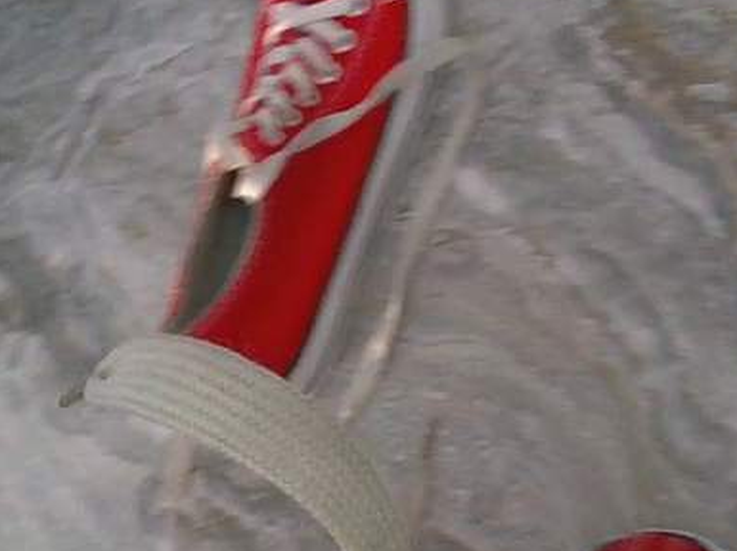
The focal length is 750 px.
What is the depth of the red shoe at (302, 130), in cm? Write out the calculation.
True span: about 7.4 cm
Edges: (234, 107), (400, 164)
Span in pixels = sqrt((400 - 234)^2 + (164 - 107)^2) = 176 px
Distance = focal length * true span / span in pixels = 750 * 7.4 / 176 = 31.5 cm
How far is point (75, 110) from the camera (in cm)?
45.4
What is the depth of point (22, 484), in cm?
41.7
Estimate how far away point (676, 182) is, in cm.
28.2
